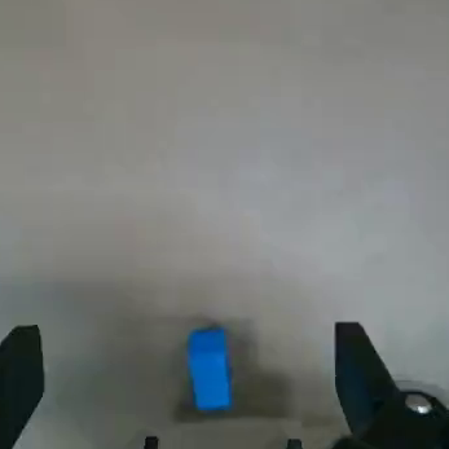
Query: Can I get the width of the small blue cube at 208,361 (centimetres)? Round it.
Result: About 2 cm.
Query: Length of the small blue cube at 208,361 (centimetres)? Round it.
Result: About 4 cm.
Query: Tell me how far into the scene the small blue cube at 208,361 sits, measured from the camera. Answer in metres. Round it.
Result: About 0.26 m.
